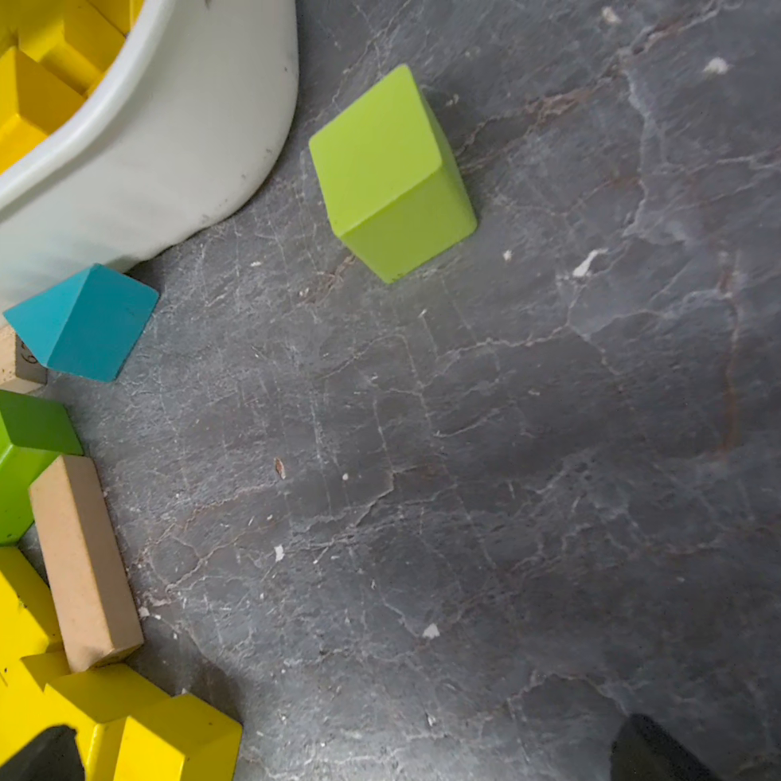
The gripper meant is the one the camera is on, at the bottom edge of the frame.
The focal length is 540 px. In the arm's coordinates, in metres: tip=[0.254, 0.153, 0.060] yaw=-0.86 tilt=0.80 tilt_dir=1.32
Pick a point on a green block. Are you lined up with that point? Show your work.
Green block: at (386, 167)
Spot straight below the gripper: (443, 701)
Error right in the image ≈ 0.001 m
Error up in the image ≈ 0.121 m
Image right, in the arm's axes = (cos(yaw), sin(yaw)) = (cos(-0.86), sin(-0.86)) = (0.652, -0.758)
Image up, in the arm's axes = (-sin(yaw), cos(yaw)) = (0.758, 0.652)
Move = error right × image right + error up × image up = 0.001 × (0.652, -0.758) + 0.121 × (0.758, 0.652) = (0.092, 0.078) m
Target = tip + move = (0.254, 0.153) + (0.092, 0.078) = (0.346, 0.231) m
Distance to move = √(0.092² + 0.078²) = 0.121 m
Lined up (within 0.02 m)? 0.121 ≥ 0.02, so no
